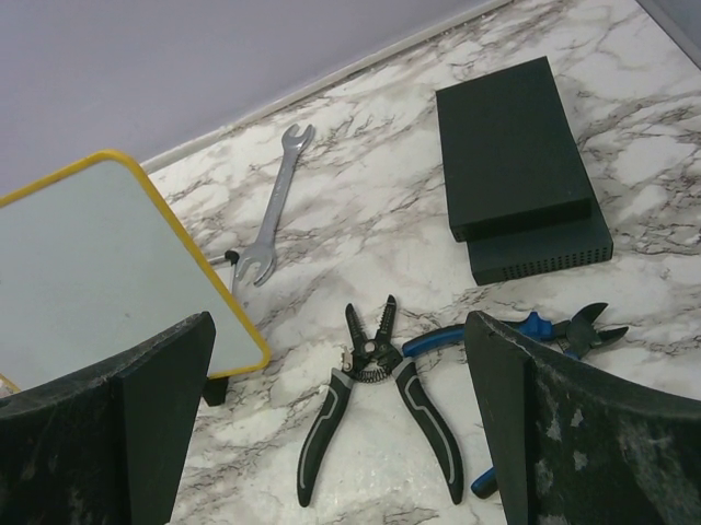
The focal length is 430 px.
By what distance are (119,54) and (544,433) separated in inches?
25.35

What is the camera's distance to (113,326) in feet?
1.202

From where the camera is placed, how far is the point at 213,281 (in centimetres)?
32.3

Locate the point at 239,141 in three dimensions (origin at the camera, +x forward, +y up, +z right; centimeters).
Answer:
(59.7, 17.3, -16.0)

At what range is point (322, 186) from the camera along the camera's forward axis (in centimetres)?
48.3

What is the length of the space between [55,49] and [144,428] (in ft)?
2.019

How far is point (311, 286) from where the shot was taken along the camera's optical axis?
42.2 cm

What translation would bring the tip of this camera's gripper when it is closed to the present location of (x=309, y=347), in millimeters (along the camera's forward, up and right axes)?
(241, -55, -34)

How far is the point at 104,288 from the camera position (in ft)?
1.118

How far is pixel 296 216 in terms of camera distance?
1.567 feet

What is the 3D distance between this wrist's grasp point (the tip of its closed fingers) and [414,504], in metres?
0.211

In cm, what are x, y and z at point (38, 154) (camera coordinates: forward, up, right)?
(66.1, 17.3, -49.1)

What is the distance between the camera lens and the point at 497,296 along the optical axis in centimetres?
34.0

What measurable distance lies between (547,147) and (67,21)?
0.554 meters

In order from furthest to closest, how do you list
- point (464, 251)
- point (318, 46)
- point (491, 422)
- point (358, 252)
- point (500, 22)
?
point (318, 46), point (500, 22), point (358, 252), point (464, 251), point (491, 422)

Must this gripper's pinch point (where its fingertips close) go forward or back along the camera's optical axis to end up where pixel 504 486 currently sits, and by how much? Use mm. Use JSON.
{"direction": "back", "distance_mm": 39}

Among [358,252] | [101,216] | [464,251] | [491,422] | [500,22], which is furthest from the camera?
[500,22]

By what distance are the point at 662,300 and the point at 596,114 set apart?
184 mm

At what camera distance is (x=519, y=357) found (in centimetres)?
10.3

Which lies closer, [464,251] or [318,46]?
[464,251]

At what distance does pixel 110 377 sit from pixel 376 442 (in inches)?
10.54

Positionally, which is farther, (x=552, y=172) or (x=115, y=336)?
(x=115, y=336)

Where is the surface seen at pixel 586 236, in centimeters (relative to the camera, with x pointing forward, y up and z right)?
(30.9, 2.1, 16.8)

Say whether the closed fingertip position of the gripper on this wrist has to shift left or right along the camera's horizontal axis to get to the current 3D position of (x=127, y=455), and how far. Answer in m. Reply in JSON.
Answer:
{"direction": "left", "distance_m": 0.045}

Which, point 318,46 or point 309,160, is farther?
point 318,46

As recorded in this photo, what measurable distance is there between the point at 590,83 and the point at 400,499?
400mm

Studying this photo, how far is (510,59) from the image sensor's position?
0.459 metres
